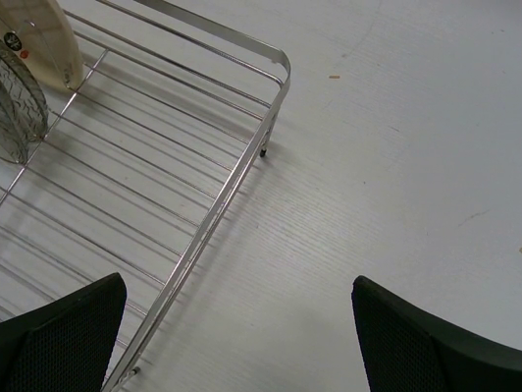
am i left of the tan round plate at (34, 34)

No.

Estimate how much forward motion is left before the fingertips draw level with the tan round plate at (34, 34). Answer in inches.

11.7in.

